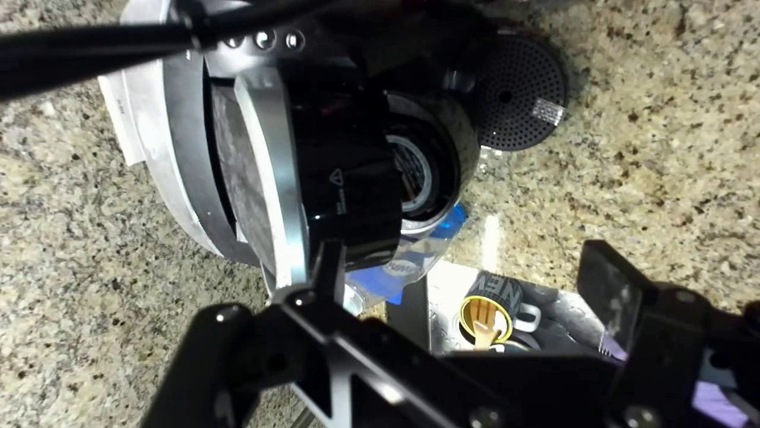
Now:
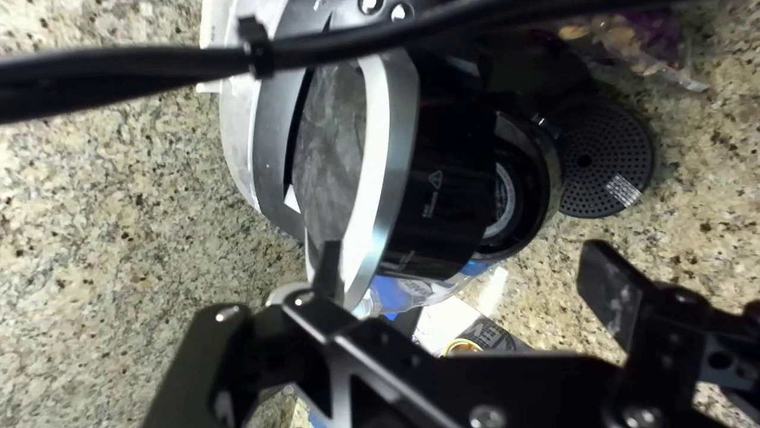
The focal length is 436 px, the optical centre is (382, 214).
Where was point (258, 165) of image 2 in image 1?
[201, 215]
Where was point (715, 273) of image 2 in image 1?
[656, 155]
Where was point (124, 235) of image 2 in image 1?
[115, 322]
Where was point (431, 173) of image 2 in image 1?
[330, 174]
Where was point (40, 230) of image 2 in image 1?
[32, 347]
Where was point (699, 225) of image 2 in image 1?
[627, 117]
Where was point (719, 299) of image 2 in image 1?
[669, 177]
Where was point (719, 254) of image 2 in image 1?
[653, 137]
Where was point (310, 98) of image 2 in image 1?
[218, 141]
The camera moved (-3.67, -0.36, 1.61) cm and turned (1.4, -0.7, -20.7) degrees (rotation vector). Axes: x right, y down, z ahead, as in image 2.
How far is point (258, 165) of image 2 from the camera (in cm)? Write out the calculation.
Same point in image 1: (201, 215)
Lens distortion: small
Without the rotation = (201, 215) rotated by (-1.4, 0.7, 20.7) degrees = (217, 163)
Parallax in x = 217 - 258 = -41 px
Pixels from centre = 217 - 382 = -165 px
Depth = (focal length · move right - pixels from centre · move ahead) / parallax = (436 · (-3.67) - (-165) · 1.61) / (-41) = (-1600.12 - (-265.65)) / (-41) = -1334.47 / (-41) = 32.5 cm
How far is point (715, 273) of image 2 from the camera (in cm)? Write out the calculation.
Same point in image 1: (656, 155)
Lens distortion: small
Without the rotation = (656, 155) rotated by (-1.4, 0.7, 20.7) degrees = (665, 267)
Parallax in x = 665 - 715 = -50 px
Pixels from centre = 665 - 382 = 283 px
Depth = (focal length · move right - pixels from centre · move ahead) / parallax = (436 · (-3.67) - 283 · 1.61) / (-50) = (-1600.12 - 455.63) / (-50) = -2055.75 / (-50) = 41.1 cm
